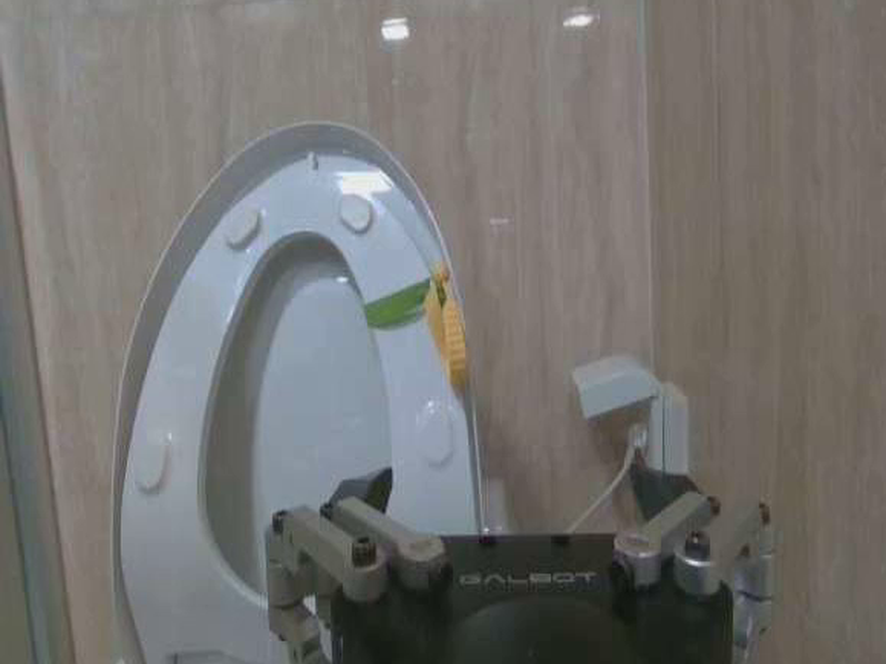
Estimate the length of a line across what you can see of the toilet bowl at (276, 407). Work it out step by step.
Physical size ≈ 37.8 cm
Edge pixels: (120, 402), (472, 414)
Size in pixels = √((472 − 120)² + (414 − 402)²) = 352 px
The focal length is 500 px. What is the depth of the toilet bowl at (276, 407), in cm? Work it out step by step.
Depth = focal length × physical size ÷ size in pixels = 500 × 37.8 ÷ 352 = 53.7 cm
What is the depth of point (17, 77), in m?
0.821
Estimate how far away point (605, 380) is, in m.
0.723
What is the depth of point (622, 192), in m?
0.835
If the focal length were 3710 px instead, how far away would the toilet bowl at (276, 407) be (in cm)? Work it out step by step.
Depth = focal length × physical size ÷ size in pixels = 3710 × 37.8 ÷ 352 = 398.4 cm
